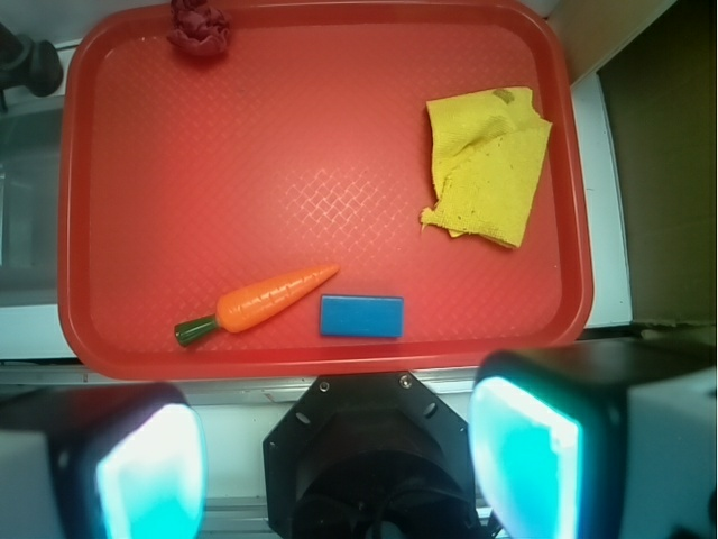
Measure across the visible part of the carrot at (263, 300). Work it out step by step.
True size ≈ 12.6 cm
Edges: (175, 336), (336, 271)
Apparent size = √((336 − 175)² + (336 − 271)²) = 174 px
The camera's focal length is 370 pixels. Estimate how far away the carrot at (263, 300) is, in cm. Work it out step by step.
Distance = focal length × true size / apparent size = 370 × 12.6 / 174 = 26.8 cm
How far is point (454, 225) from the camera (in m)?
0.285
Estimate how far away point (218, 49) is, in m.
0.290
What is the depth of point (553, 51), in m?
0.295
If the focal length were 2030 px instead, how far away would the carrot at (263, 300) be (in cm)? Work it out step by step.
Distance = focal length × true size / apparent size = 2030 × 12.6 / 174 = 147.0 cm
